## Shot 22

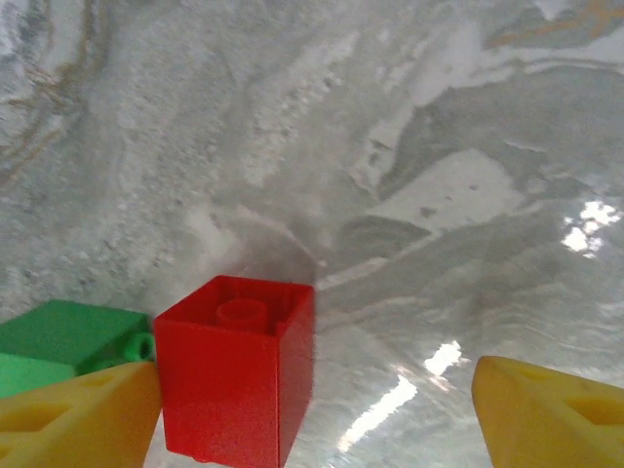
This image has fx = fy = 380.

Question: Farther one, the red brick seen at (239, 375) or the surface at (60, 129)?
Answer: The surface at (60, 129).

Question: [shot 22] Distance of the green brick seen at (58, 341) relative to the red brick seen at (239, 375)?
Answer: 5.9cm.

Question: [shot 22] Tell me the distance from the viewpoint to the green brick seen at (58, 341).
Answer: 10.8cm.

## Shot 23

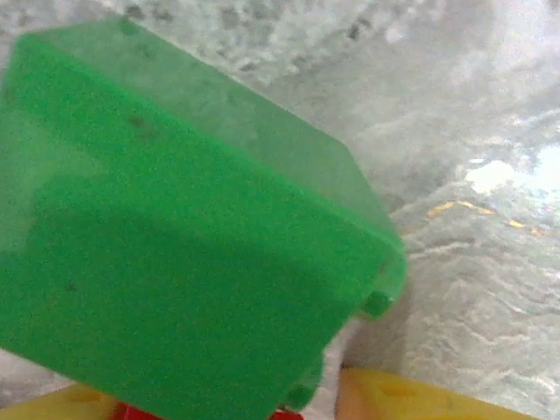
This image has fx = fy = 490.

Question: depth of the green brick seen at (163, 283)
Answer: 4.5cm.

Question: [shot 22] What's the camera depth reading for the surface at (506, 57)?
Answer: 8.9cm.

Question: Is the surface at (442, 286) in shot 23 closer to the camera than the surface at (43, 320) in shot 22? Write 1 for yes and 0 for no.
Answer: 1

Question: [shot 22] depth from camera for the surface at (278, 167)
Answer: 10.7cm.

